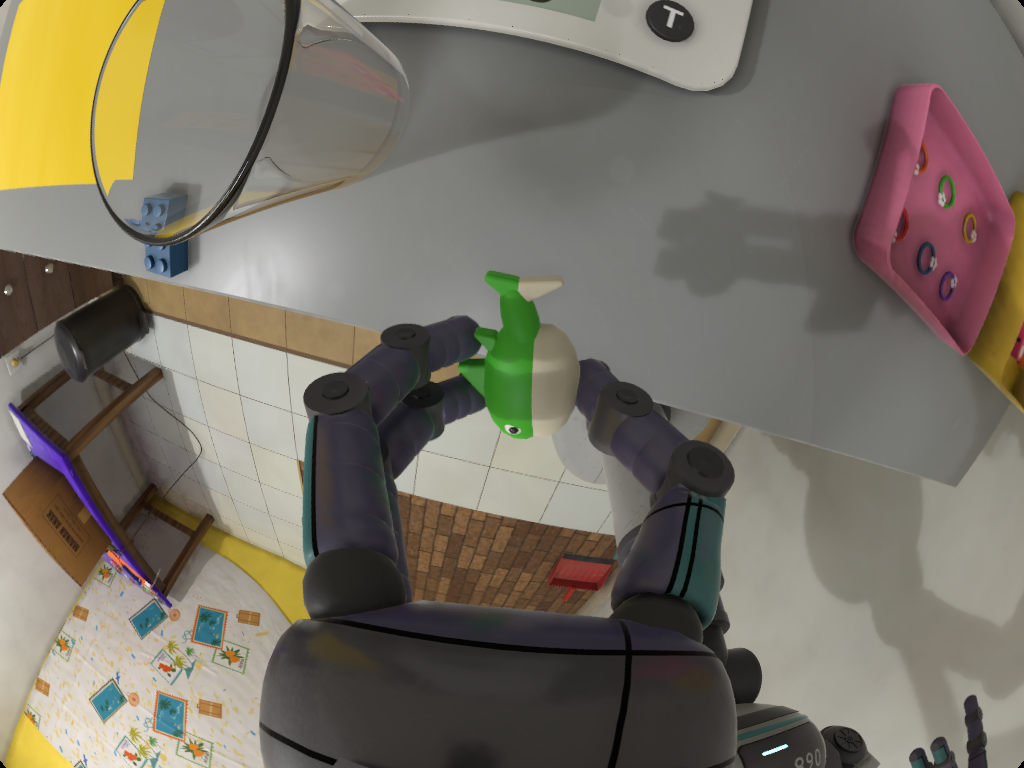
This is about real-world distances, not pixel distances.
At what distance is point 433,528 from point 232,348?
1.015m

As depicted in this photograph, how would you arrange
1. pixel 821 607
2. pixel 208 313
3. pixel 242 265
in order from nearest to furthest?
pixel 242 265 → pixel 821 607 → pixel 208 313

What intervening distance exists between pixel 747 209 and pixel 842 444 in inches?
7.21

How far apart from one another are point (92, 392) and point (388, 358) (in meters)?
2.344

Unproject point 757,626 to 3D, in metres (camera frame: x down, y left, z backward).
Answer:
(0.591, -0.598, -0.666)

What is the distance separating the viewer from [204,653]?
3.561 ft

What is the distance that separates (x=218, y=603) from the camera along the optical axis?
52.65 inches

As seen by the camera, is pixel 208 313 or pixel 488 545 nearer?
pixel 208 313

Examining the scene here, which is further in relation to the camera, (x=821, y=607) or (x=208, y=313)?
(x=208, y=313)

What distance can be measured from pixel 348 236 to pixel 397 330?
4.01 inches

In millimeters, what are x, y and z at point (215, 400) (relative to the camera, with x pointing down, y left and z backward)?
(64, 1158, -1184)

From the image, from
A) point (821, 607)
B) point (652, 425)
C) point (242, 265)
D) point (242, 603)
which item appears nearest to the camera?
point (652, 425)

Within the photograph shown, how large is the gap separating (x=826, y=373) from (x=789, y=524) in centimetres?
79.3

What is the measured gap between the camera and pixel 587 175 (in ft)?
0.436

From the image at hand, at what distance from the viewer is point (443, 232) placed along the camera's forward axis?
0.486 feet

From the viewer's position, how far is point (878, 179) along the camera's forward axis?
10.3cm

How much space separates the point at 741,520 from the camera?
0.881 m

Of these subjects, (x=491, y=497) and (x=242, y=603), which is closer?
(x=491, y=497)

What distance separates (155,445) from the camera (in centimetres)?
138.8

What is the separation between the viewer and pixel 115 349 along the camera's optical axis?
2.865 ft

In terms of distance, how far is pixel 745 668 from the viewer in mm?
299

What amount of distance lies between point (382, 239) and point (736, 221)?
0.503 feet

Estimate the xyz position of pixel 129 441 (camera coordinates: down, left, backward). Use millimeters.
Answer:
(334, 2220, -1411)
